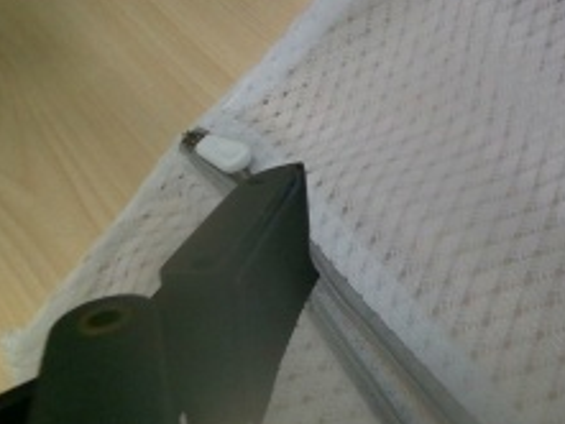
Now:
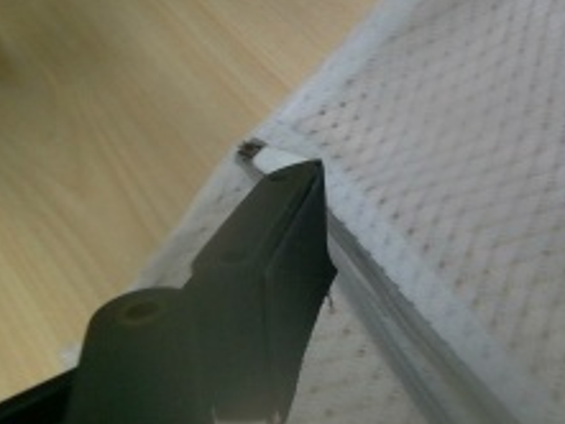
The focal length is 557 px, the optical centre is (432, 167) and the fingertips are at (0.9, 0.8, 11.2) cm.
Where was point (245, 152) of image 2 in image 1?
[188, 140]
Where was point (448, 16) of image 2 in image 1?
[384, 6]
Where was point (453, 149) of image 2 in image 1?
[390, 134]
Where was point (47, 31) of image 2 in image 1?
out of view
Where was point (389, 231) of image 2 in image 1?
[339, 223]
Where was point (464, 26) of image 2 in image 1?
[399, 16]
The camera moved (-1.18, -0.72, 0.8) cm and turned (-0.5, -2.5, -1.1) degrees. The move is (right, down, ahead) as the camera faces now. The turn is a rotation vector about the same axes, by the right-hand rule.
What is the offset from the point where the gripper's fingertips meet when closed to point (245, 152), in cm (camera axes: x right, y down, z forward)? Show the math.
Same point in image 1: (188, 140)
Lens distortion: small
Without the rotation = (188, 140) rotated by (0.5, 2.5, 1.1) degrees = (217, 131)
Disparity in x = 217 - 245 = -28 px
Pixels from centre = 217 - 432 = -215 px
Depth = (focal length * move right - pixels from centre * move ahead) / disparity = (557 * (-1.18) - (-215) * 0.8) / (-28) = (-657.26 - (-172)) / (-28) = -485.26 / (-28) = 17.3 cm
Right of the camera = (x - centre x) * depth / focal length = (245 - 432) * 17.3 / 557 = -5.8 cm
Down from the camera = (y - centre y) * depth / focal length = (152 - 167) * 17.3 / 557 = -0.5 cm
Offset = (right, down, depth) - fingertips = (-5.8, -0.5, 17.3) - (0.9, 0.8, 11.2) = (-6.7, -1.3, 6.1) cm
Is that point where the fingertips would close? no
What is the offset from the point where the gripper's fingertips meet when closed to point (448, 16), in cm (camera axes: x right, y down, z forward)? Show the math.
Same point in image 1: (384, 6)
Lens distortion: small
Without the rotation = (384, 6) rotated by (0.5, 2.5, 1.1) degrees = (411, 0)
Disparity in x = 411 - 448 = -37 px
Pixels from centre = 411 - 432 = -21 px
Depth = (focal length * move right - pixels from centre * move ahead) / disparity = (557 * (-1.18) - (-21) * 0.8) / (-37) = (-657.26 - (-16.8)) / (-37) = -640.46 / (-37) = 17.3 cm
Right of the camera = (x - centre x) * depth / focal length = (448 - 432) * 17.3 / 557 = 0.5 cm
Down from the camera = (y - centre y) * depth / focal length = (16 - 167) * 17.3 / 557 = -4.7 cm
Offset = (right, down, depth) - fingertips = (0.5, -4.7, 17.3) - (0.9, 0.8, 11.2) = (-0.4, -5.5, 6.1) cm
Is that point where the fingertips would close? no
